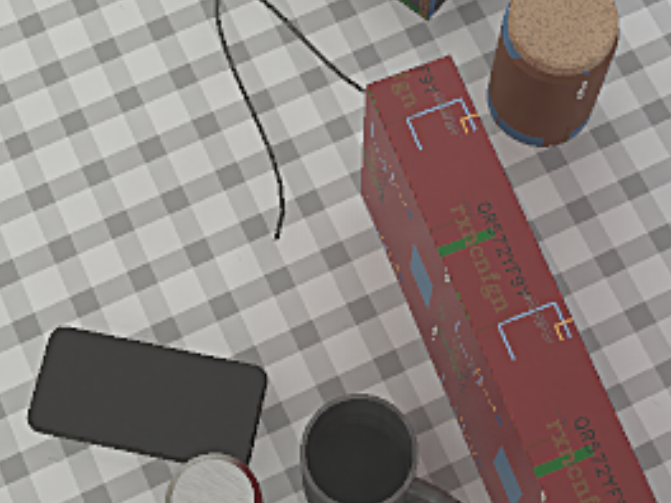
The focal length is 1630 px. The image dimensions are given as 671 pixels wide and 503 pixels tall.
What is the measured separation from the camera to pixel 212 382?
1.049 metres

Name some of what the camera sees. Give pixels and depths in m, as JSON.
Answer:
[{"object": "phone", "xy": [146, 397], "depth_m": 1.046}, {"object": "box", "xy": [507, 351], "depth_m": 0.875}]

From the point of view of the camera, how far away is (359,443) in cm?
104.2

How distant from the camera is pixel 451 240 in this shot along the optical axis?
2.932 ft

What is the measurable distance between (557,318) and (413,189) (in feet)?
0.347

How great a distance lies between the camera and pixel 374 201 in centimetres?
104.8

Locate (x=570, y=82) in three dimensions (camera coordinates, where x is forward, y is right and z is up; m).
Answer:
(0.998, 0.144, 0.103)

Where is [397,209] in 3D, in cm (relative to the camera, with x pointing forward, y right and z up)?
(97.2, 3.7, 2.5)

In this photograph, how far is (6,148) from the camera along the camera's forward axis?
3.627 feet

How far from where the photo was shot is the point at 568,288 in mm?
1077

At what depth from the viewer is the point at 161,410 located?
1044 millimetres

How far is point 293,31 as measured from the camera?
1.131 m
